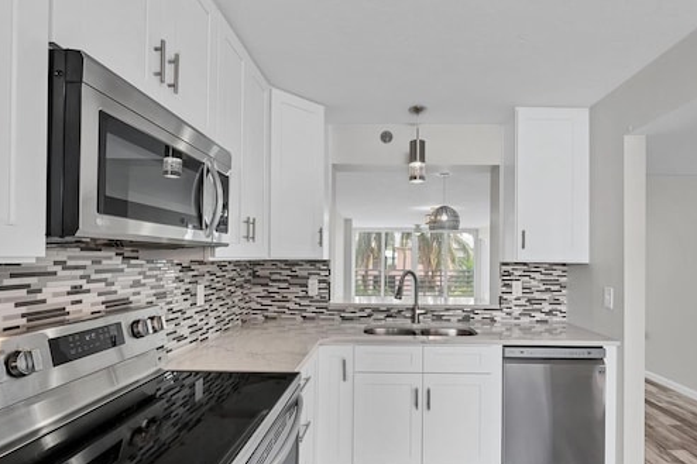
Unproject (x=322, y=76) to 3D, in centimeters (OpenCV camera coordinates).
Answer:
(-13, -84, 272)

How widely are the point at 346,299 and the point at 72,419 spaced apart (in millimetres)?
8046

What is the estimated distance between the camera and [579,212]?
3064 millimetres

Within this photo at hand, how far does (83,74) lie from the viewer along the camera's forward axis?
1.05 meters

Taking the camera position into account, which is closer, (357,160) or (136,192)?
(136,192)

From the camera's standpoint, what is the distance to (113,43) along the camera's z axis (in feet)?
4.09

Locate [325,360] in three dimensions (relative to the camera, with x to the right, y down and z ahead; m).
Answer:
(-0.13, 0.75, 2.83)

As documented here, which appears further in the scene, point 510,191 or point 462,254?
point 462,254

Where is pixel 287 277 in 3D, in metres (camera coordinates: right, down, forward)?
(-0.43, 0.33, 3.53)

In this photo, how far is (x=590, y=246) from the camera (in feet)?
9.96

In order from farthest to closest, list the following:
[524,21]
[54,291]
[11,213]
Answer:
1. [524,21]
2. [54,291]
3. [11,213]

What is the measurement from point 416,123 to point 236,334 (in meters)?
1.89

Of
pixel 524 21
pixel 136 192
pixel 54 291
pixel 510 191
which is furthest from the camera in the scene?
pixel 510 191

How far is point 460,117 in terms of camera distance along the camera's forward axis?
334cm

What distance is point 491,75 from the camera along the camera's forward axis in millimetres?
2581

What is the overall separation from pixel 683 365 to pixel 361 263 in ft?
22.6

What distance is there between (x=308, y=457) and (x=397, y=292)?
1.32 metres

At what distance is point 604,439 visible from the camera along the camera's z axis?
2671mm

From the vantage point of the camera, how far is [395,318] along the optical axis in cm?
342

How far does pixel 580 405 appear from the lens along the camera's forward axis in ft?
8.83

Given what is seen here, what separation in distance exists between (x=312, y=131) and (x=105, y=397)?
6.64ft

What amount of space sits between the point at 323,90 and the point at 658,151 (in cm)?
214

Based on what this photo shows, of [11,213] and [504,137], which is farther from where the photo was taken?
[504,137]
